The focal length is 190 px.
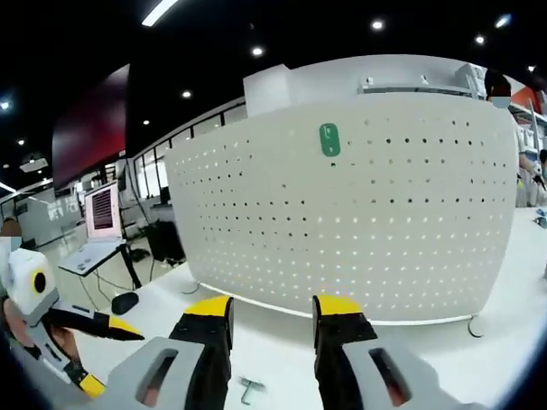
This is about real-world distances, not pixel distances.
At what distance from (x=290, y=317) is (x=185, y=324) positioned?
0.33 meters

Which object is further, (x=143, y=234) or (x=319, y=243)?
(x=143, y=234)

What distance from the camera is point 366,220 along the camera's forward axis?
23.8 cm

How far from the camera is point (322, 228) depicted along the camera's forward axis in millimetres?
271

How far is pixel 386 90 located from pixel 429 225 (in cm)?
215.6

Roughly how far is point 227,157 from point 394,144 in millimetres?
264

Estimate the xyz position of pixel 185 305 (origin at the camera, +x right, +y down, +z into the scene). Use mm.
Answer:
(-217, 247, 387)

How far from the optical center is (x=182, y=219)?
43.5cm

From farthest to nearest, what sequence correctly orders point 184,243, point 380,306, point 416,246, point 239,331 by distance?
point 184,243 > point 239,331 > point 380,306 > point 416,246

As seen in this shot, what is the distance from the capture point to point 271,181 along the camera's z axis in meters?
0.29

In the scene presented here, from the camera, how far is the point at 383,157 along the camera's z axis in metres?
0.21

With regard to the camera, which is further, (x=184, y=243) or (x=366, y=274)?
(x=184, y=243)

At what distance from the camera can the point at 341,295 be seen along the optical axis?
0.927 feet

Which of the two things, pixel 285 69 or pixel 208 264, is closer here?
pixel 208 264

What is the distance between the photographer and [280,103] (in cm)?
241.4

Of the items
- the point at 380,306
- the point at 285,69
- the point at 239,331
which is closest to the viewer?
the point at 380,306

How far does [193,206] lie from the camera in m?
0.40

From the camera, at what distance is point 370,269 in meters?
0.25

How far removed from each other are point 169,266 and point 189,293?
84.19 inches

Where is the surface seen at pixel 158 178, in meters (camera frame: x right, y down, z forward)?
(-3.338, -0.787, 4.790)

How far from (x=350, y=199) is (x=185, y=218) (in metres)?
0.37

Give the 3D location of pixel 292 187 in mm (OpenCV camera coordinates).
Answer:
(27, -26, 278)

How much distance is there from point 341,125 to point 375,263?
0.658 feet
